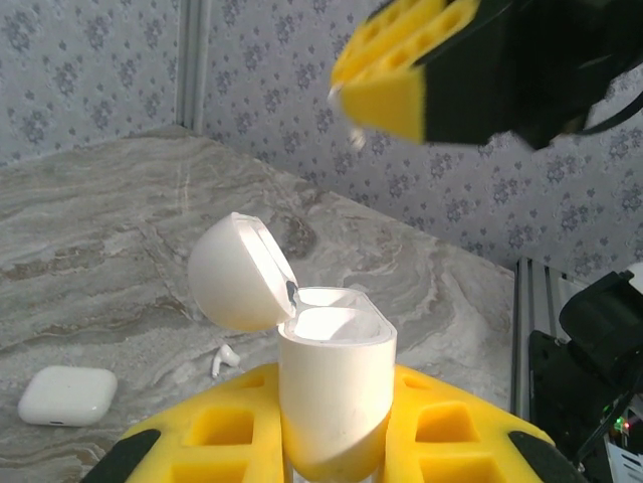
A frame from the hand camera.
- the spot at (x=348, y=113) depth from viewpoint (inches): 7
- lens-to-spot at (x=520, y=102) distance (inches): 7
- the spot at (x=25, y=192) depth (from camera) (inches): 20
